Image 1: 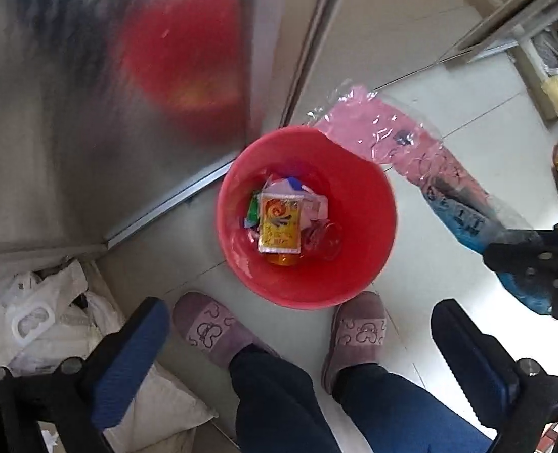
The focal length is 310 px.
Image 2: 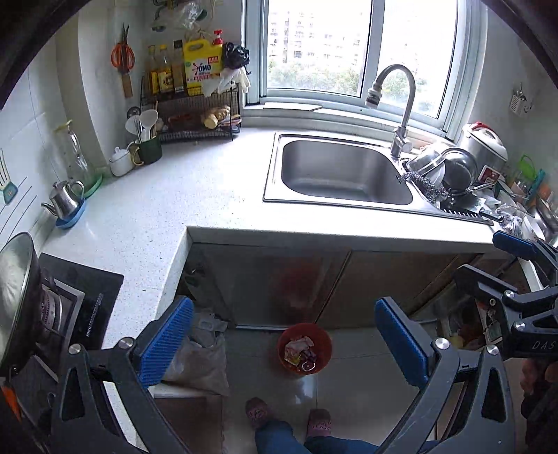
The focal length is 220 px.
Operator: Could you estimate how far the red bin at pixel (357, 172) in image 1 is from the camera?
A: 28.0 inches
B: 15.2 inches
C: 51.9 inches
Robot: B
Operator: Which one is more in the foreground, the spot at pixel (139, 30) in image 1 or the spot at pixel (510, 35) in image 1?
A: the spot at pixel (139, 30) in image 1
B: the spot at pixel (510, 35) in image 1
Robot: A
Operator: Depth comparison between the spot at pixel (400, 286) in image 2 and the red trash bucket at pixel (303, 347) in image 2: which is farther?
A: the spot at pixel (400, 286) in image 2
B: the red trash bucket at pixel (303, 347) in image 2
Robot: B
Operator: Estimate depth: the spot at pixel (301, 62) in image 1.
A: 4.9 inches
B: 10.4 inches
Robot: B
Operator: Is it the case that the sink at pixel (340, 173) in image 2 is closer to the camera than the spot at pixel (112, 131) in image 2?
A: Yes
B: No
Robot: B
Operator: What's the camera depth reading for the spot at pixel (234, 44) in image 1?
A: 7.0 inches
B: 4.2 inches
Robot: A
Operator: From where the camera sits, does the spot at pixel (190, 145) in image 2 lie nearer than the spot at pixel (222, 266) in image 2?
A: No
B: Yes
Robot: A
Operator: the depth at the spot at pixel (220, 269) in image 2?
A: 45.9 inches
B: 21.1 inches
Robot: B
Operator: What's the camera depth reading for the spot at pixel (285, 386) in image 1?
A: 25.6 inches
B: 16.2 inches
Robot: B
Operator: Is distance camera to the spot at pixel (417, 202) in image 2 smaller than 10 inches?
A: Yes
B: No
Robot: B
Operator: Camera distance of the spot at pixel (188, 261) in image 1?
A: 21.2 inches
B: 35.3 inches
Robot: A
